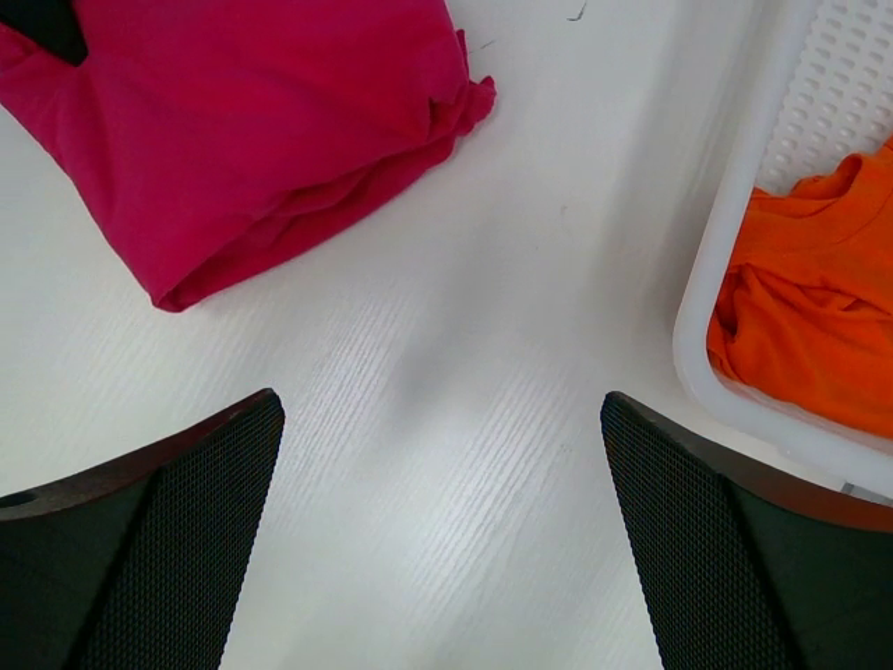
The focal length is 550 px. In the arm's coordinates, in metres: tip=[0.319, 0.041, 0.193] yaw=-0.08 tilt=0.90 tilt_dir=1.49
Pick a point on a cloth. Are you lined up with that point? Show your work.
Cloth: at (225, 133)
Going straight down, the gripper lands at: (441, 372)
Offset right in the picture ≈ -0.114 m
Offset up in the picture ≈ 0.125 m
Picture right, in the arm's axes = (cos(yaw), sin(yaw)) = (cos(-0.08), sin(-0.08)) = (0.997, -0.080)
Picture up, in the arm's axes = (-sin(yaw), cos(yaw)) = (0.080, 0.997)
Move = offset right * picture right + offset up * picture up = -0.114 * (0.997, -0.080) + 0.125 * (0.080, 0.997) = (-0.104, 0.134) m
New position = tip + move = (0.319, 0.041) + (-0.104, 0.134) = (0.215, 0.175) m
Distance to move = sqrt((-0.104)^2 + 0.134^2) = 0.170 m
Lined up (within 0.02 m)? 0.170 >= 0.02, so no
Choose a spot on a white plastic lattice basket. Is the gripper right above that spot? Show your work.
White plastic lattice basket: at (826, 76)
Going straight down, the gripper lands at: (441, 372)
Offset right in the picture ≈ 0.229 m
Offset up in the picture ≈ 0.180 m
Picture right, in the arm's axes = (cos(yaw), sin(yaw)) = (cos(-0.08), sin(-0.08)) = (0.997, -0.080)
Picture up, in the arm's axes = (-sin(yaw), cos(yaw)) = (0.080, 0.997)
Move = offset right * picture right + offset up * picture up = 0.229 * (0.997, -0.080) + 0.180 * (0.080, 0.997) = (0.243, 0.161) m
New position = tip + move = (0.319, 0.041) + (0.243, 0.161) = (0.562, 0.202) m
Distance to move = sqrt(0.243^2 + 0.161^2) = 0.291 m
Lined up (within 0.02 m)? 0.291 >= 0.02, so no
